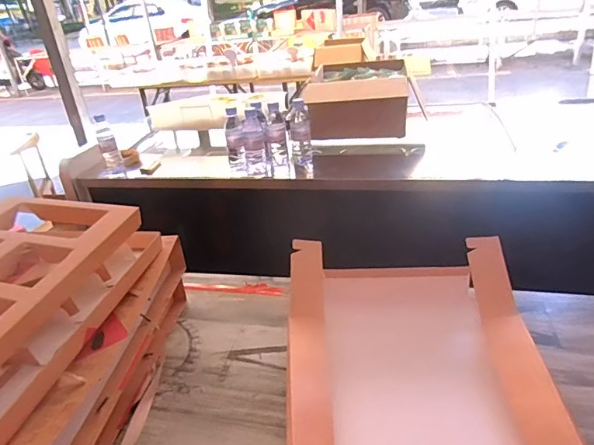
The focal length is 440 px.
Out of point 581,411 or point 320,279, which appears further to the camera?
point 320,279

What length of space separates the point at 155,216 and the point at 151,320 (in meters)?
1.103

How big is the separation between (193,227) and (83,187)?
0.528m

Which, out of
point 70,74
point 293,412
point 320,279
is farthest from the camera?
point 70,74

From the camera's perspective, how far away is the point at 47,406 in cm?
50.3

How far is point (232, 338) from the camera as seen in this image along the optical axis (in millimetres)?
780

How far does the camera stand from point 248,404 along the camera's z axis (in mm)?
655

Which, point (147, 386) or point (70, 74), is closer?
point (147, 386)

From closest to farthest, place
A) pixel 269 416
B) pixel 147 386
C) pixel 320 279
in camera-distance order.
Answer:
pixel 269 416
pixel 147 386
pixel 320 279

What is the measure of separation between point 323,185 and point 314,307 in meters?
0.562

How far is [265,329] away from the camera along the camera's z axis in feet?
2.583

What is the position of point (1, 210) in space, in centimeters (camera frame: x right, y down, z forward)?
(-49.3, -1.9, 70.8)

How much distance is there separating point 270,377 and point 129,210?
35.0 centimetres

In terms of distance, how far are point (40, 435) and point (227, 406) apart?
0.857ft

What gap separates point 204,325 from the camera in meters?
0.826

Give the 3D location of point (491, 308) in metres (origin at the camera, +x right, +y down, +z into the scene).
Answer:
(0.319, 0.142, 0.740)

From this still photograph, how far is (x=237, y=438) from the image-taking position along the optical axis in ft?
1.989

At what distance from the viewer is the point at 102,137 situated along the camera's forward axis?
131.1 cm

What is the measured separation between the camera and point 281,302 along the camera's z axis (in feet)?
2.859

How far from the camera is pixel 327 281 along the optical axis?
0.785 meters

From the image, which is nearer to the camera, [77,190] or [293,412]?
[293,412]

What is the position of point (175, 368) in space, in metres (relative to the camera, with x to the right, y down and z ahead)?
(-0.204, 0.245, 0.731)

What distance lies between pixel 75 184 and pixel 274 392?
1047 millimetres
